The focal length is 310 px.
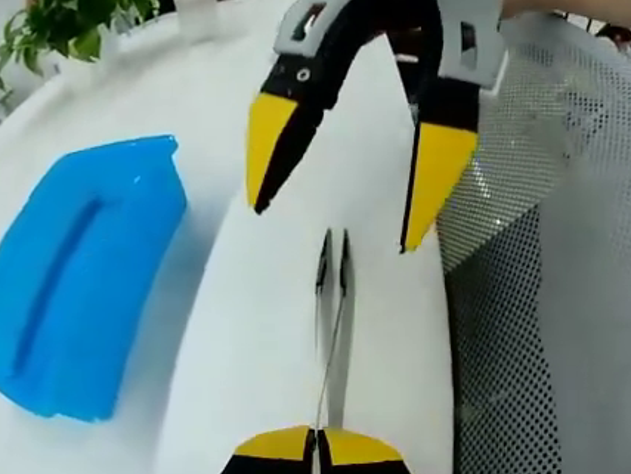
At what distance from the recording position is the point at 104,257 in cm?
12.0

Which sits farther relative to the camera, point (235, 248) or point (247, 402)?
point (235, 248)

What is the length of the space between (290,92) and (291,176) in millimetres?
107

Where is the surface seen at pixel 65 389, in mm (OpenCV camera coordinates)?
(-105, 58, 86)

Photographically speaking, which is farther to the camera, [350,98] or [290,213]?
[350,98]

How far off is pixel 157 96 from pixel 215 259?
1.019ft

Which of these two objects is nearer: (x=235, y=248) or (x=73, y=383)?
(x=73, y=383)

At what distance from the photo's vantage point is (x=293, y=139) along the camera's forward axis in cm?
11.8

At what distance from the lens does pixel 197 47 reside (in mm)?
507

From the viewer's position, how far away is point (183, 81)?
0.375 metres

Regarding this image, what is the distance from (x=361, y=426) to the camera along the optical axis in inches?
4.58

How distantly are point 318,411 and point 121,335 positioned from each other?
10.5 cm

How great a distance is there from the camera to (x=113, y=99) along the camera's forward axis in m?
0.379

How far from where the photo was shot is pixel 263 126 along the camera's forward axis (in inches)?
4.54

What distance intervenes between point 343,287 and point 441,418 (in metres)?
0.083

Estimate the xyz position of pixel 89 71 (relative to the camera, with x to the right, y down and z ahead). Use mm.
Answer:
(-572, -449, 560)

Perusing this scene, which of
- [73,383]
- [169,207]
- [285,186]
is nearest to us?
[73,383]

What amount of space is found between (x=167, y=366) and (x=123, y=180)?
0.141m

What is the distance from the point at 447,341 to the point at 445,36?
0.457 ft

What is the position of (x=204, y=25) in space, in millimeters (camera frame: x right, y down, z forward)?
(-217, -428, 489)

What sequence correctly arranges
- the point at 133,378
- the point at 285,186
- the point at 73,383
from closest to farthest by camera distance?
the point at 73,383 < the point at 133,378 < the point at 285,186

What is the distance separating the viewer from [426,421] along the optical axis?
0.115 m

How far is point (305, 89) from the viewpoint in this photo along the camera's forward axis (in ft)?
0.372
